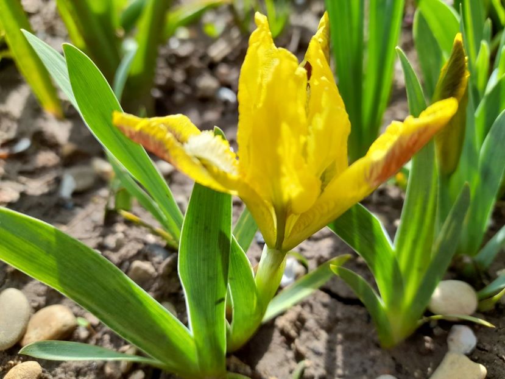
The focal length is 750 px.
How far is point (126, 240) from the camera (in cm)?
24.3
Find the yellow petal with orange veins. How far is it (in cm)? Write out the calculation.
Pixel: (372, 168)
Endpoints: (283, 246), (454, 99)
Apparent size = √((454 - 283)² + (246 - 99)²) = 225 px
Physical size ≈ 4.3 cm
Depth = focal length · physical size / apparent size = 750 · 4.3 / 225 = 14.3 cm
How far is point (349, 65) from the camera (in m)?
0.241
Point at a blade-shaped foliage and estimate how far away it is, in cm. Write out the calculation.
Pixel: (111, 138)
Endpoints: (64, 46), (179, 234)
Apparent size = √((179 - 64)² + (234 - 46)²) = 220 px
Physical size ≈ 5.3 cm
Depth = focal length · physical size / apparent size = 750 · 5.3 / 220 = 18.1 cm
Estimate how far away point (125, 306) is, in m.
0.176
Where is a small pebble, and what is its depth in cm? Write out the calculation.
Pixel: (50, 324)
Endpoints: (21, 340), (73, 314)
Apparent size = √((73 - 21)² + (340 - 314)²) = 58 px
Physical size ≈ 1.6 cm
Depth = focal length · physical size / apparent size = 750 · 1.6 / 58 = 20.7 cm
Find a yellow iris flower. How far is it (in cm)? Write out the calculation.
Pixel: (286, 142)
Endpoints: (113, 120), (425, 142)
Apparent size = √((425 - 113)² + (142 - 120)²) = 313 px
Physical size ≈ 6.1 cm
Depth = focal length · physical size / apparent size = 750 · 6.1 / 313 = 14.6 cm
